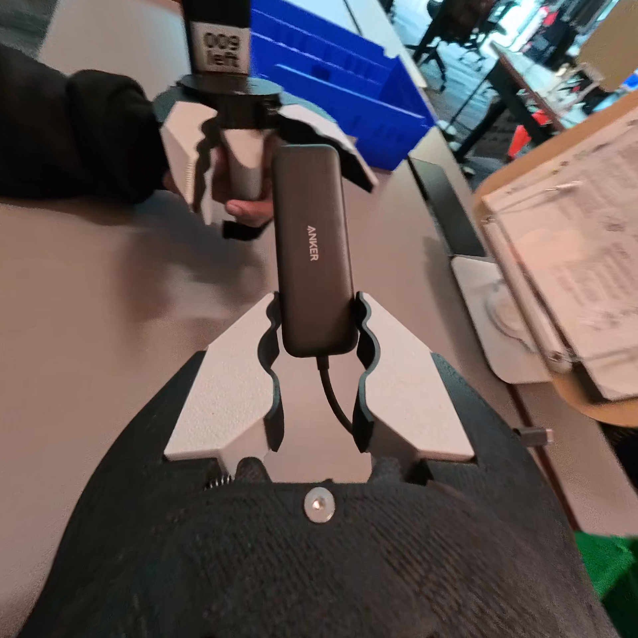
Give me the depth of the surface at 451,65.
3671 millimeters
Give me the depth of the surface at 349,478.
258 millimeters
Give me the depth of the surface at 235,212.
218 millimeters
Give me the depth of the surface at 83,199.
278 millimeters
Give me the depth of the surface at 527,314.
312 millimeters
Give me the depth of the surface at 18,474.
180 millimeters
